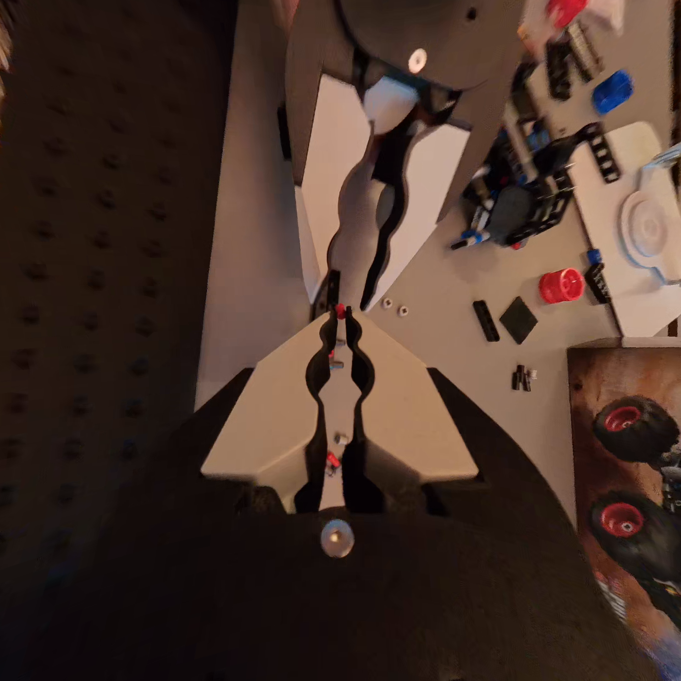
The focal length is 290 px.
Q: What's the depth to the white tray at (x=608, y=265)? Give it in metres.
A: 0.305
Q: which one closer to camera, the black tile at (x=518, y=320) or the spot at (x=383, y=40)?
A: spot at (x=383, y=40)
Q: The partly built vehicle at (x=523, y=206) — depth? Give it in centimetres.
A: 20.9
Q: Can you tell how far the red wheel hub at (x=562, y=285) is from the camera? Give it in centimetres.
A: 25.9
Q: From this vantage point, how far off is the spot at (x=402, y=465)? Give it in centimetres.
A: 6.5
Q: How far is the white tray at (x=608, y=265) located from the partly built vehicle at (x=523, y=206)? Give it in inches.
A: 7.1
